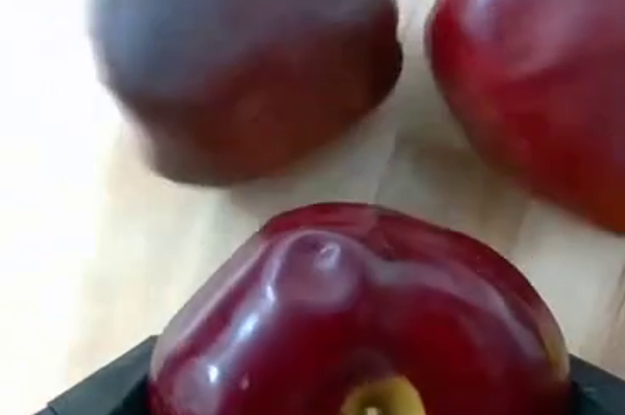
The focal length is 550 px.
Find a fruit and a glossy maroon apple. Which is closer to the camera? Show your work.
Fruit: pixel (366, 332), depth ≈ 7.3 cm
Glossy maroon apple: pixel (249, 58), depth ≈ 12.5 cm
Comparison: 7.3 < 12.5
Answer: fruit
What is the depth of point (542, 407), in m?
0.076
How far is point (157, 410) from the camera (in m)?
0.079
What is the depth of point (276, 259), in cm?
7.7
